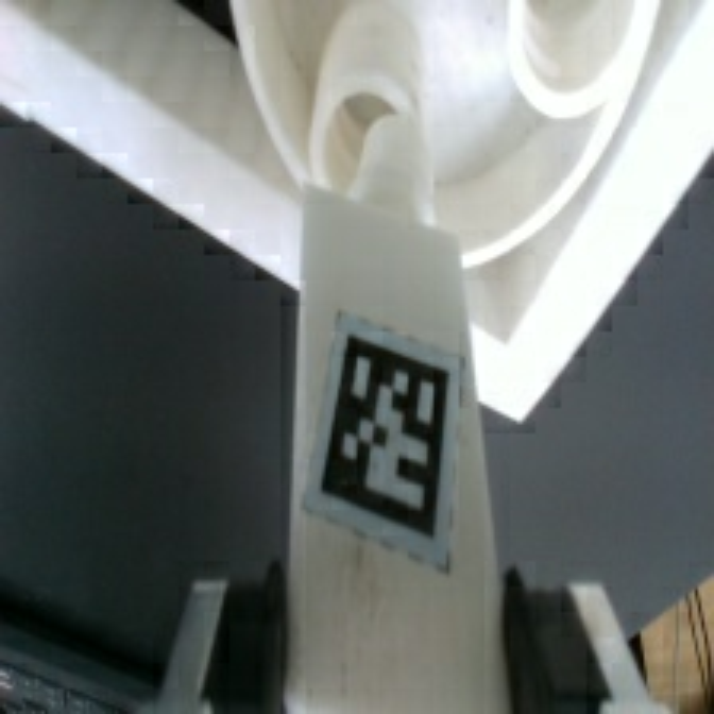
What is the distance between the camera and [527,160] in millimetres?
156

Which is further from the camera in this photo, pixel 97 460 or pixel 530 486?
pixel 97 460

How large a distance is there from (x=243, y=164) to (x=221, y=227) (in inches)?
0.67

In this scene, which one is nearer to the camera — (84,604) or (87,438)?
(87,438)

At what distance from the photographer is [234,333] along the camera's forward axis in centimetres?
22.9

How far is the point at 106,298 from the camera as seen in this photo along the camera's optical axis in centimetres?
22.8

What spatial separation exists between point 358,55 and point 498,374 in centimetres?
7.9

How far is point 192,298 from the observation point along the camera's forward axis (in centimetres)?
22.2

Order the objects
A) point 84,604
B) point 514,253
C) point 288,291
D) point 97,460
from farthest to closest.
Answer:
1. point 84,604
2. point 97,460
3. point 288,291
4. point 514,253

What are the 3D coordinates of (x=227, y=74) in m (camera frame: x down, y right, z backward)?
(-0.049, -0.043, -0.160)

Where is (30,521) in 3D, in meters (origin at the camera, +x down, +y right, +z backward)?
(0.063, -0.220, -0.334)

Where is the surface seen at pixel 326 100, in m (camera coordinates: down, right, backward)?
(-0.042, -0.011, -0.149)

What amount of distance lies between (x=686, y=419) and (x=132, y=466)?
0.926 ft

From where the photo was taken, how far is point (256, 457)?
27.1 centimetres

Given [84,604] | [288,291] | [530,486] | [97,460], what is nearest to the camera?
[288,291]

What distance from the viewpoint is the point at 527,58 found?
124mm

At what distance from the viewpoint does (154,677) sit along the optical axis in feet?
1.42

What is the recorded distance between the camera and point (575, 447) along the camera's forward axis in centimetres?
23.8

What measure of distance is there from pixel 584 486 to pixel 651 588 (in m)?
0.07

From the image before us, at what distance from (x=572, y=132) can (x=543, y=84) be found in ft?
0.07

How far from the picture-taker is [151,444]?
0.28 m

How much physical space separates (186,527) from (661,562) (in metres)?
0.27
